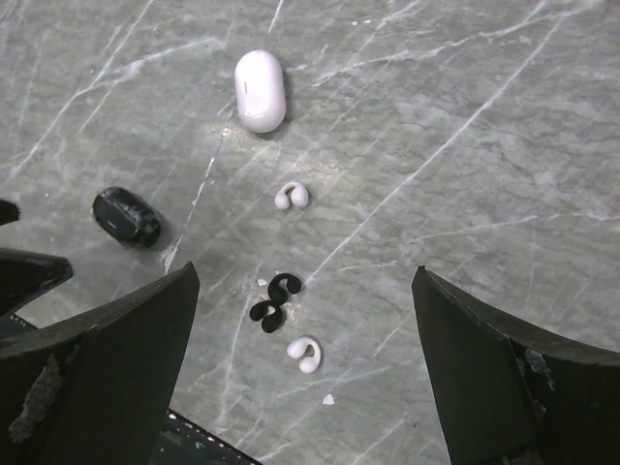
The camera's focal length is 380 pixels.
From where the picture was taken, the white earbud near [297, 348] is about 11.5 inches away.
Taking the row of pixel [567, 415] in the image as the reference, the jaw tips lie above it.
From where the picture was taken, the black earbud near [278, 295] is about 11.9 inches away.
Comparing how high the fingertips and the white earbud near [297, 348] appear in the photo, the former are higher.
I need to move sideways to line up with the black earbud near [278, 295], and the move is 1.0 inches left.
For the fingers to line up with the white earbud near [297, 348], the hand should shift 0.4 inches left.
